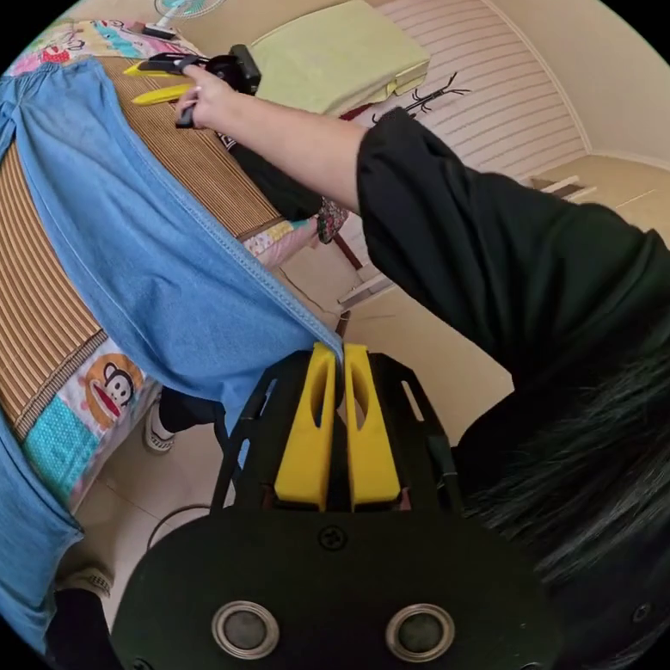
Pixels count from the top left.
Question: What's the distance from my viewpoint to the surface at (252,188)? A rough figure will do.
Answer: 0.44 m

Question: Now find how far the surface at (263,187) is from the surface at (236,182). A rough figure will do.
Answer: 0.08 m

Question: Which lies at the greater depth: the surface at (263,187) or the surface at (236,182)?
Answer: the surface at (263,187)

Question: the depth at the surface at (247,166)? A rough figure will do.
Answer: 0.45 m

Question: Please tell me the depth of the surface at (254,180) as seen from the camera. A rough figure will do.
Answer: 0.45 m

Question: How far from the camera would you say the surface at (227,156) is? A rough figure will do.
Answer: 0.41 m

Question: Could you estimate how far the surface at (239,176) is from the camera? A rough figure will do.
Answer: 0.42 m

